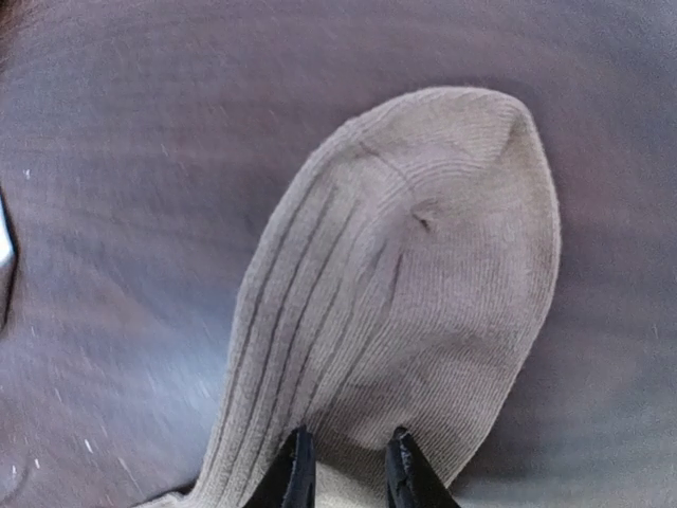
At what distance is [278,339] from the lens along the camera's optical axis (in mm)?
95

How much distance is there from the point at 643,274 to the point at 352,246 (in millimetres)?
86

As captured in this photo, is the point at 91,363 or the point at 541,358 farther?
the point at 91,363

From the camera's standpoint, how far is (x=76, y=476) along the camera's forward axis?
12.4cm

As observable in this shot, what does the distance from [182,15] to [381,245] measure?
10.5 centimetres

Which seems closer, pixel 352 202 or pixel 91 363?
pixel 352 202

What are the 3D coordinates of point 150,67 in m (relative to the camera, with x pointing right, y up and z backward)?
(-0.067, 0.064, -0.102)

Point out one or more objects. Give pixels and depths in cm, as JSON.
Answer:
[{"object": "tan sock", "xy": [423, 266], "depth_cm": 8.9}]

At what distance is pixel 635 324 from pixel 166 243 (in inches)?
5.70

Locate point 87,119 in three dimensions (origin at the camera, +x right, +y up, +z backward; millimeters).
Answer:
(-99, 51, -108)

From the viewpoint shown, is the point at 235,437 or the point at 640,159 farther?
the point at 235,437

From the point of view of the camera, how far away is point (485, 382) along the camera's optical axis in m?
0.09

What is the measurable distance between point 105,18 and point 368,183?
13.5 cm

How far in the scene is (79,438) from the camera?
0.12 m

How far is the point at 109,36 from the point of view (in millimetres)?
105

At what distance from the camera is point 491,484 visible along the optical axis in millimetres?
90

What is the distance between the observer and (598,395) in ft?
0.27

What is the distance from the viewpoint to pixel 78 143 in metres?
0.11
